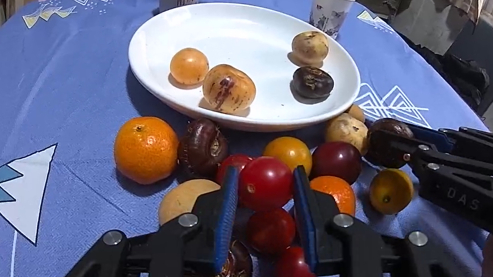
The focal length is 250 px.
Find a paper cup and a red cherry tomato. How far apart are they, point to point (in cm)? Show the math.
Paper cup: pixel (332, 3), depth ≈ 35.4 cm
Red cherry tomato: pixel (267, 179), depth ≈ 11.5 cm
Offset across the image ≈ 22.7 cm
Depth offset = 35.4 - 11.5 = 23.9 cm
Total distance = √(offset across the image² + depth offset²) = √(22.7² + 23.9²) = 33.0 cm
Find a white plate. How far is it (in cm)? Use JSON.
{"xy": [246, 38], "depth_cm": 33.6}
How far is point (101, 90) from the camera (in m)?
0.217
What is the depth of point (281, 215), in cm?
13.8
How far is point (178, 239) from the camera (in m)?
0.068
